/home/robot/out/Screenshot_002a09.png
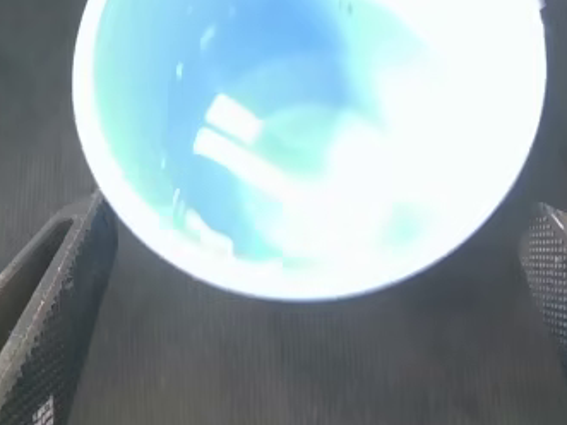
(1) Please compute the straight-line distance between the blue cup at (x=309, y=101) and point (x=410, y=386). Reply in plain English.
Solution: My estimate is 3.9 in.
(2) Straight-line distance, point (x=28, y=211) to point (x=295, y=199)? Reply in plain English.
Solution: That's roughly 4.0 in.
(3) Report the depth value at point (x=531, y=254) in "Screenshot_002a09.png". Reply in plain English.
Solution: About 4.9 in.
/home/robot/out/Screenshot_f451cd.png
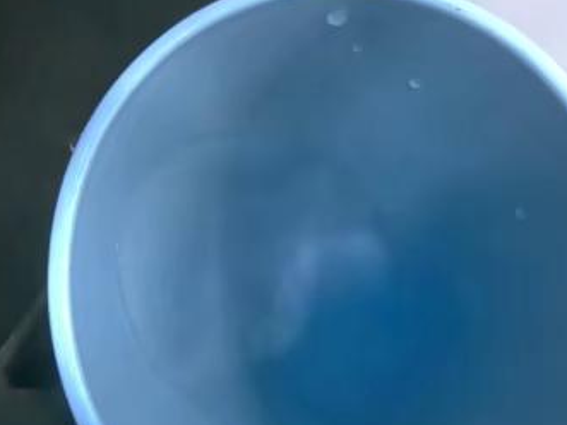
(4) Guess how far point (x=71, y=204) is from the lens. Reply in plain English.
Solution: Estimated at 2.8 in.
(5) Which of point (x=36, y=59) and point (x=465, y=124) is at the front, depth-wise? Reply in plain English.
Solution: I'd say point (x=465, y=124).
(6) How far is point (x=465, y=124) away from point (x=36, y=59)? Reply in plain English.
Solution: ~8.6 in
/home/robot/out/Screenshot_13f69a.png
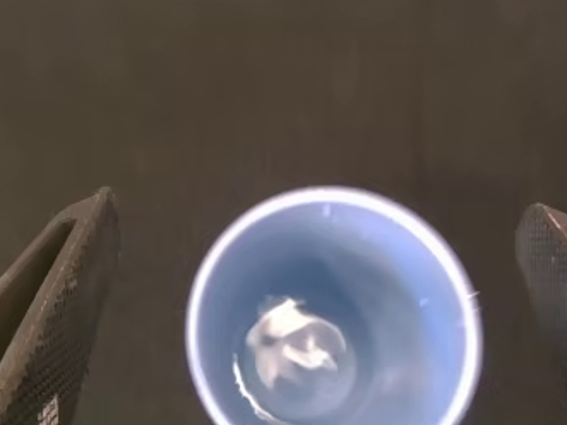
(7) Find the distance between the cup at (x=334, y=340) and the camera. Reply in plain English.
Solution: I'd estimate 9.4 in.
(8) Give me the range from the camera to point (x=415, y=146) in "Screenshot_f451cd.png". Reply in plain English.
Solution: Maybe 4.1 in.
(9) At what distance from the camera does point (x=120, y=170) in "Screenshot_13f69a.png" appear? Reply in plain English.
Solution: Around 10.7 in.
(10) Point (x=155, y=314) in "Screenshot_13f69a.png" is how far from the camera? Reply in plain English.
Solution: The camera is 9.8 in from point (x=155, y=314) in "Screenshot_13f69a.png".
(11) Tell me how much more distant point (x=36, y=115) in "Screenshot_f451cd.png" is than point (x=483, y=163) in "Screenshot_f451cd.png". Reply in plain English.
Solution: by 6.1 in
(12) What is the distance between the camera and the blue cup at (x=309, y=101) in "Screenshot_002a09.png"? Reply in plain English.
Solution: About 7.0 in from the camera.
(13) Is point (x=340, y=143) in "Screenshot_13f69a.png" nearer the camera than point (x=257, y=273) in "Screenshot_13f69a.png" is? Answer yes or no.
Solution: No
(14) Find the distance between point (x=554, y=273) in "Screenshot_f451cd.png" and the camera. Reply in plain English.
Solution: The camera is 3.5 in from point (x=554, y=273) in "Screenshot_f451cd.png".
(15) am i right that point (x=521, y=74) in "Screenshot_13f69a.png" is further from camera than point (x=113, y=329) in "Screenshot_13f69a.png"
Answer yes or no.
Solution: Yes
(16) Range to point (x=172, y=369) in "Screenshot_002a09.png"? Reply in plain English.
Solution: I'd estimate 7.4 in.
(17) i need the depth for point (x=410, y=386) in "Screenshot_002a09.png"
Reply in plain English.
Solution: Close to 7.1 in.
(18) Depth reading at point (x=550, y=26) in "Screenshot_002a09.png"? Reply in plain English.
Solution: Point (x=550, y=26) in "Screenshot_002a09.png" sits about 7.9 in away.
